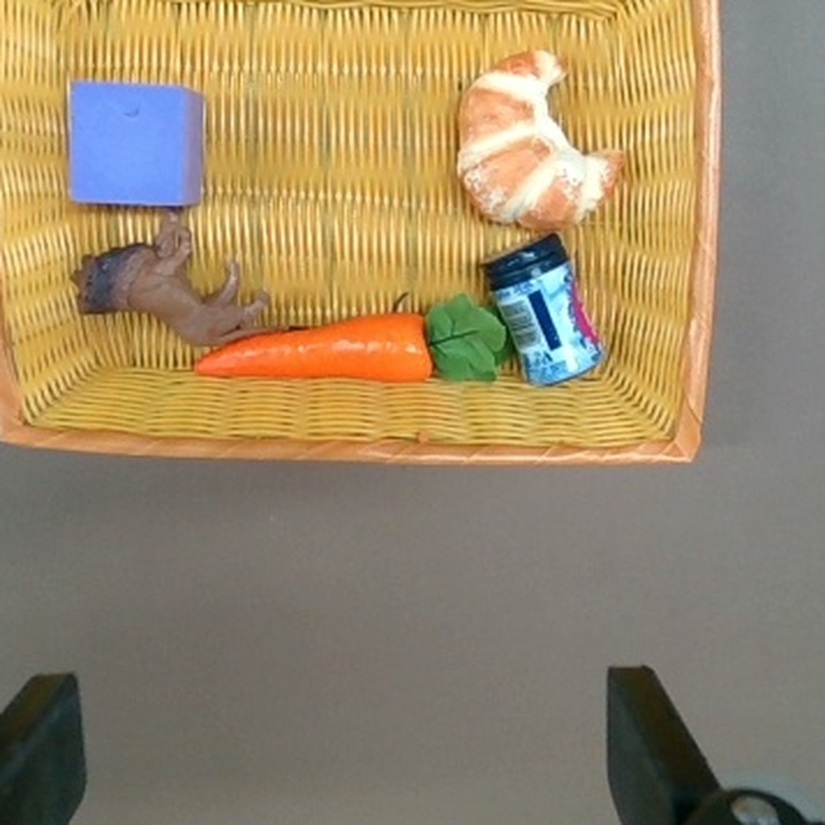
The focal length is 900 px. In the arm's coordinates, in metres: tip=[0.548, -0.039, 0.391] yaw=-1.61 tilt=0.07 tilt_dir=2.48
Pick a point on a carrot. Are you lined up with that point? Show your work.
Carrot: at (368, 347)
Going straight down, the gripper lands at: (408, 355)
Gap right in the picture ≈ -0.023 m
Gap up in the picture ≈ 0.004 m
Picture right, in the arm's axes = (cos(yaw), sin(yaw)) = (cos(-1.61), sin(-1.61)) = (-0.039, -0.999)
Picture up, in the arm's axes = (-sin(yaw), cos(yaw)) = (0.999, -0.039)
Move = gap right × picture right + gap up × picture up = -0.023 × (-0.039, -0.999) + 0.004 × (0.999, -0.039) = (0.005, 0.023) m
Target = tip + move = (0.548, -0.039) + (0.005, 0.023) = (0.553, -0.016) m
Distance to move = √(0.005² + 0.023²) = 0.024 m
Lined up (within 0.02 m)? 0.024 ≥ 0.02, so no
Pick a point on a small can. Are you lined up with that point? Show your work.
Small can: at (532, 283)
Going straight down, the gripper lands at: (408, 355)
Gap right in the picture ≈ 0.068 m
Gap up in the picture ≈ 0.041 m
Picture right, in the arm's axes = (cos(yaw), sin(yaw)) = (cos(-1.61), sin(-1.61)) = (-0.039, -0.999)
Picture up, in the arm's axes = (-sin(yaw), cos(yaw)) = (0.999, -0.039)
Move = gap right × picture right + gap up × picture up = 0.068 × (-0.039, -0.999) + 0.041 × (0.999, -0.039) = (0.038, -0.070) m
Target = tip + move = (0.548, -0.039) + (0.038, -0.070) = (0.586, -0.109) m
Distance to move = √(0.038² + (-0.070)²) = 0.080 m
Lined up (within 0.02 m)? 0.080 ≥ 0.02, so no
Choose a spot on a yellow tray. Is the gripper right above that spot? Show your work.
Yellow tray: at (333, 28)
Going straight down, the gripper lands at: (408, 355)
Gap right in the picture ≈ -0.041 m
Gap up in the picture ≈ 0.184 m
Picture right, in the arm's axes = (cos(yaw), sin(yaw)) = (cos(-1.61), sin(-1.61)) = (-0.039, -0.999)
Picture up, in the arm's axes = (-sin(yaw), cos(yaw)) = (0.999, -0.039)
Move = gap right × picture right + gap up × picture up = -0.041 × (-0.039, -0.999) + 0.184 × (0.999, -0.039) = (0.185, 0.034) m
Target = tip + move = (0.548, -0.039) + (0.185, 0.034) = (0.733, -0.005) m
Distance to move = √(0.185² + 0.034²) = 0.188 m
Lined up (within 0.02 m)? 0.188 ≥ 0.02, so no
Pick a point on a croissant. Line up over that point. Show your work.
Croissant: at (523, 174)
Going straight down, the gripper lands at: (408, 355)
Gap right in the picture ≈ 0.063 m
Gap up in the picture ≈ 0.100 m
Picture right, in the arm's axes = (cos(yaw), sin(yaw)) = (cos(-1.61), sin(-1.61)) = (-0.039, -0.999)
Picture up, in the arm's axes = (-sin(yaw), cos(yaw)) = (0.999, -0.039)
Move = gap right × picture right + gap up × picture up = 0.063 × (-0.039, -0.999) + 0.100 × (0.999, -0.039) = (0.097, -0.067) m
Target = tip + move = (0.548, -0.039) + (0.097, -0.067) = (0.645, -0.106) m
Distance to move = √(0.097² + (-0.067)²) = 0.118 m
Lined up before moving (within 0.02 m)? 0.118 ≥ 0.02, so no
